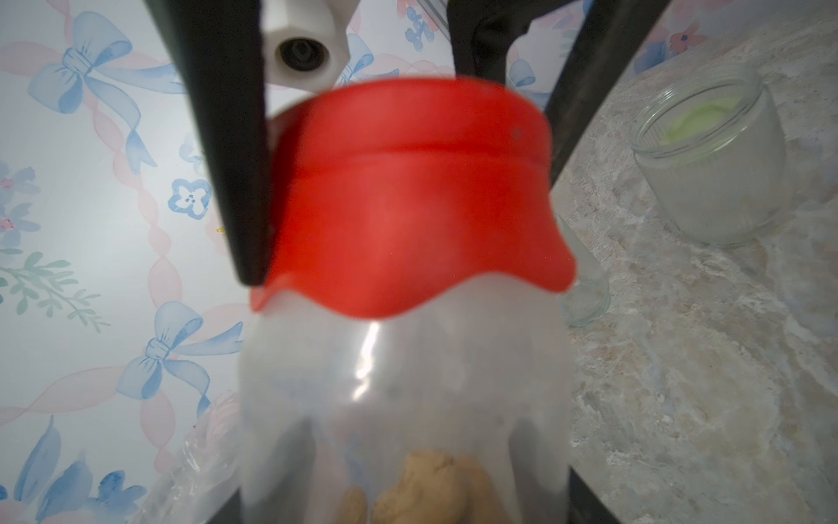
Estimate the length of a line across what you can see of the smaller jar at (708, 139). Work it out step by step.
Real size ≈ 14.6 cm
Edges: (683, 82), (752, 237)
Size in pixels = √((752 - 683)² + (237 - 82)²) = 170 px
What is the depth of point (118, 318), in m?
0.435
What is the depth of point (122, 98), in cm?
43.5
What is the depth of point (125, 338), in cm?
43.8
